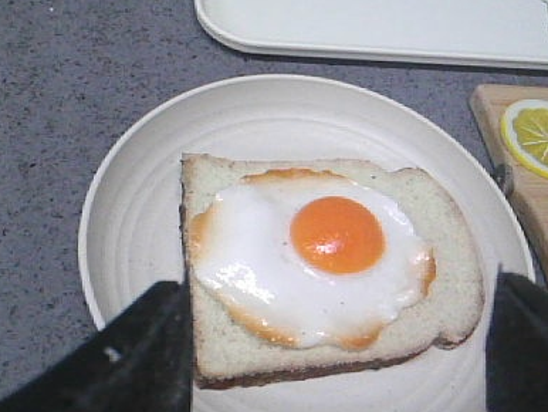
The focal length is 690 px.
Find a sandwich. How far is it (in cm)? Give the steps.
Position in the image: (324, 255)
Endpoints: (187, 272), (476, 248)
Size in the image = sqrt((476 - 187)**2 + (272 - 248)**2) = 290 px
Physical size ~ 13.4 cm
Depth = focal length * physical size / size in the image = 690 * 13.4 / 290 = 31.9 cm
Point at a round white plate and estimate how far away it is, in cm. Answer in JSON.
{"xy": [310, 111], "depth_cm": 36.9}
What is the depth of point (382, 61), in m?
0.431
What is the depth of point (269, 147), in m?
0.356
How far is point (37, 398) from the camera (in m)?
0.077
